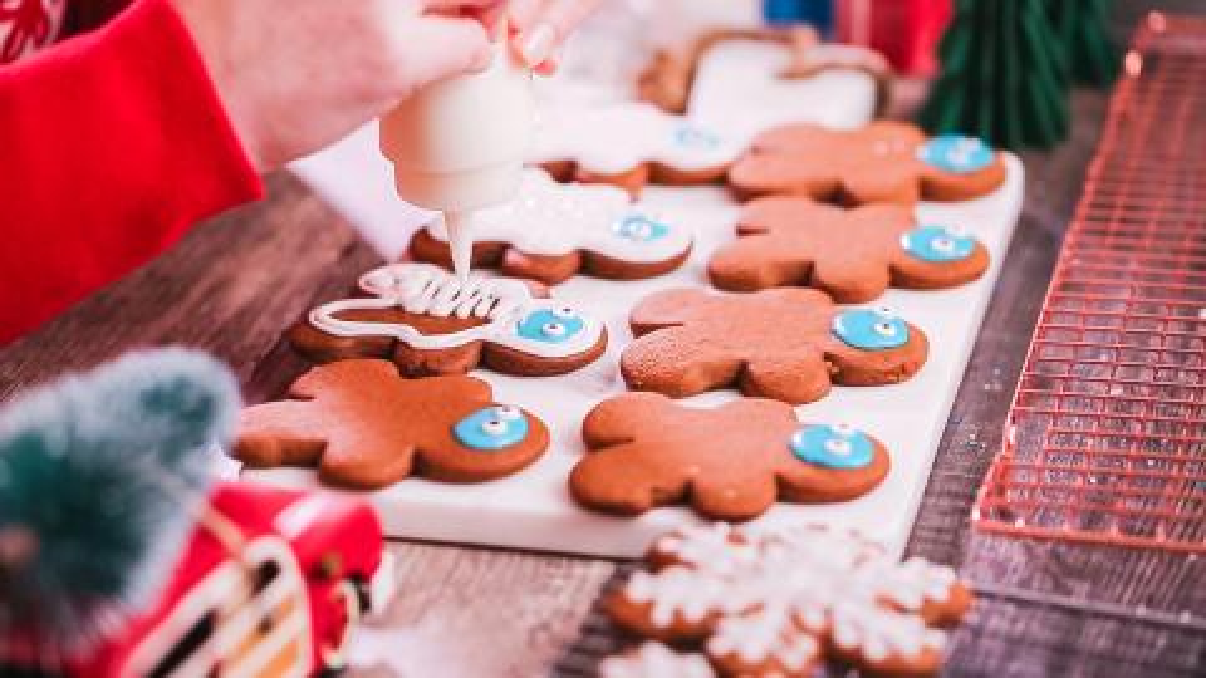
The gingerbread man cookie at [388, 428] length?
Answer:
9.2 cm.
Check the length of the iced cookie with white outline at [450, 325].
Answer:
10.1 cm.
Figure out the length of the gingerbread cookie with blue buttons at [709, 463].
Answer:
8.8 cm.
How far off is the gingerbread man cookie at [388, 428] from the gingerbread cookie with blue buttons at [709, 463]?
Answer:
10.0 cm.
